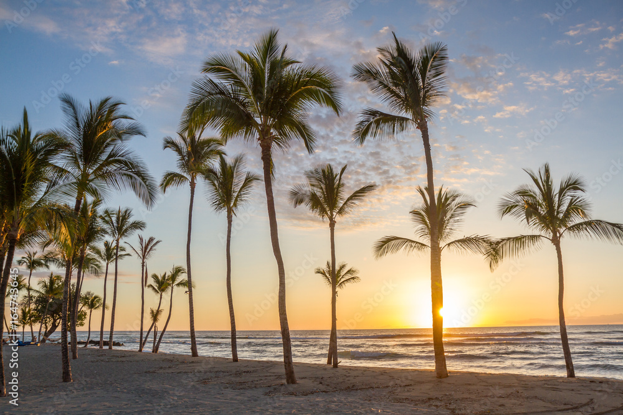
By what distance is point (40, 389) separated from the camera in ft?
34.0

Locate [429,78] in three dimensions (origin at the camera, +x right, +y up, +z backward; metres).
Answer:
(3.92, 4.28, -12.34)

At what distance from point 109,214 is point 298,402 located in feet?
79.6

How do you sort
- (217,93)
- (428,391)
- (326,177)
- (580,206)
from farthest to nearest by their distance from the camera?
(326,177) → (580,206) → (217,93) → (428,391)

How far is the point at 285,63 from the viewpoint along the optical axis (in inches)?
459

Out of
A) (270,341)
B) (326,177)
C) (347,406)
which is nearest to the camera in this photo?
(347,406)

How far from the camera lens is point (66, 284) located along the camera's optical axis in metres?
13.5

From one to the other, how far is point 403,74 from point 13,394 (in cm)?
1380

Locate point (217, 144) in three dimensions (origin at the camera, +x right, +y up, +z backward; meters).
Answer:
(-5.28, 3.55, -20.81)

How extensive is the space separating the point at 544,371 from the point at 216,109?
959 inches

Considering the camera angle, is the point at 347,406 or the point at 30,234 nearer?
the point at 347,406

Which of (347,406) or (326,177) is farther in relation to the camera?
(326,177)

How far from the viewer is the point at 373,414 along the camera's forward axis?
7379 mm

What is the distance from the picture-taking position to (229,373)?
1422 cm

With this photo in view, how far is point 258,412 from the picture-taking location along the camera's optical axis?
741 centimetres

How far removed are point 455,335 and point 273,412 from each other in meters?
76.7

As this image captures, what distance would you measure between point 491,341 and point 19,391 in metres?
55.8

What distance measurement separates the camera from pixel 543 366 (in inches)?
985

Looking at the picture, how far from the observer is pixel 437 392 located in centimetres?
950

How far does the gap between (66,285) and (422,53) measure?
1486 centimetres

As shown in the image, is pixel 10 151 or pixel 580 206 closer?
pixel 10 151

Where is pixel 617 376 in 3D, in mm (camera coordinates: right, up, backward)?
(16585, -9144, -20156)

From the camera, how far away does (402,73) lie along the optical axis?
12164 millimetres
